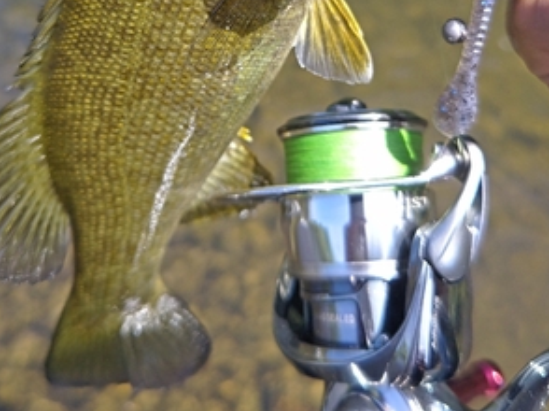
how far away is the spot at pixel [351, 210] from the camera in this shot
Measure in millimeters.
339mm
how far away is the green line on spool seen at [353, 154] from the camera in this shot
Measure in millimeters.
345mm
how far away is the spot at pixel [243, 32] from the camera in this shot
Measure in millimeters.
362mm
how far away is the spot at pixel [146, 6] from the camera in this shot
Measure in millimeters.
356mm
how far away is the spot at pixel [70, 212] from the camera in this shot
Measure in millimeters.
397mm
